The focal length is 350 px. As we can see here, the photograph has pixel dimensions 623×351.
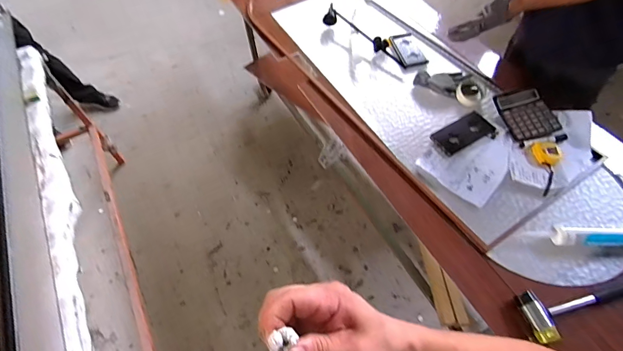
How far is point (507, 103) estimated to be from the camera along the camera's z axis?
106.6cm

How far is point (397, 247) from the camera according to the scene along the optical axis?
4.518 ft

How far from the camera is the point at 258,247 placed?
1736mm

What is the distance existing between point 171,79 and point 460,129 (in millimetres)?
2044

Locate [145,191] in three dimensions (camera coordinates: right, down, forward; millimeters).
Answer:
(-939, 88, 1967)

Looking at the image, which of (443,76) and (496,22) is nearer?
(496,22)

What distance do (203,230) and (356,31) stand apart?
1.198m

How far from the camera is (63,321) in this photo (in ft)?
2.601

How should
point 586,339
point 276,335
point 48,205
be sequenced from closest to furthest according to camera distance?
1. point 276,335
2. point 586,339
3. point 48,205

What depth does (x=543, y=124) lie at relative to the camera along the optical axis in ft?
3.351

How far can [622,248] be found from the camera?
79.9 cm

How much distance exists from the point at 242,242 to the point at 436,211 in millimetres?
1109

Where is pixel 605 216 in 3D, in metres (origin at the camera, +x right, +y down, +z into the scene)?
(0.735, 0.104, 0.871)

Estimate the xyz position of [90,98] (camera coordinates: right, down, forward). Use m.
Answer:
(-1.429, -0.497, 2.244)

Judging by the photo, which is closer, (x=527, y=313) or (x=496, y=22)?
(x=527, y=313)

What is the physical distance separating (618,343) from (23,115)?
5.653ft

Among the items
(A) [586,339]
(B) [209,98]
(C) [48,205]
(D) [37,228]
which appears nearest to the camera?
(A) [586,339]

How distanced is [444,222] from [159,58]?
236.1cm

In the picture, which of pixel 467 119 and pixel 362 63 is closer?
pixel 467 119

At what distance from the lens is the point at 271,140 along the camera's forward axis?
2210 mm

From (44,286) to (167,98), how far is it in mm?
1789

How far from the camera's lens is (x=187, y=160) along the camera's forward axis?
2.093 metres

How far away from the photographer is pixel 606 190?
0.901 metres
